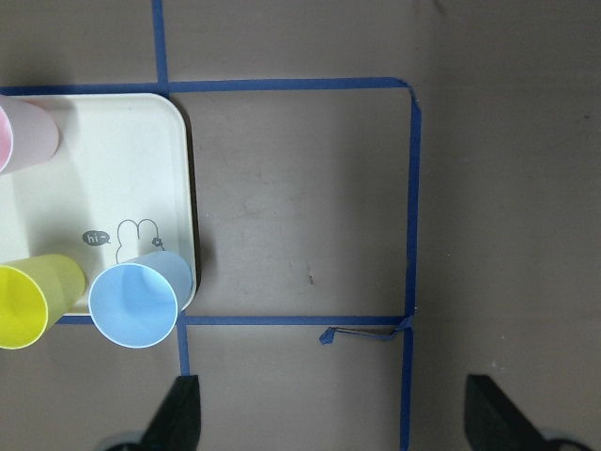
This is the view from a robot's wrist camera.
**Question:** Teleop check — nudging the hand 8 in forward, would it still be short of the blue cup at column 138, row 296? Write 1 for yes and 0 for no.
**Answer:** 1

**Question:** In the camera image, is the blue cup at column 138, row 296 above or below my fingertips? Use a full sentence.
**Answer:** The blue cup at column 138, row 296 appears above the fingertips in the camera image.

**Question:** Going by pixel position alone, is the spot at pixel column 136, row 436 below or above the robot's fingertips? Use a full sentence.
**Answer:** In the photo, the spot at pixel column 136, row 436 is below the robot's fingertips.

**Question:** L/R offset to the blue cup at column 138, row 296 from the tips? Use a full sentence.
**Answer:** The arm's lateral step to align the jaws with the blue cup at column 138, row 296 is 7.0 in to the left.

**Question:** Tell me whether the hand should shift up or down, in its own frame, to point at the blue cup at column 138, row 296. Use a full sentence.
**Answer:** To aim directly at the blue cup at column 138, row 296, the end effector must shift, in its own frame, down.

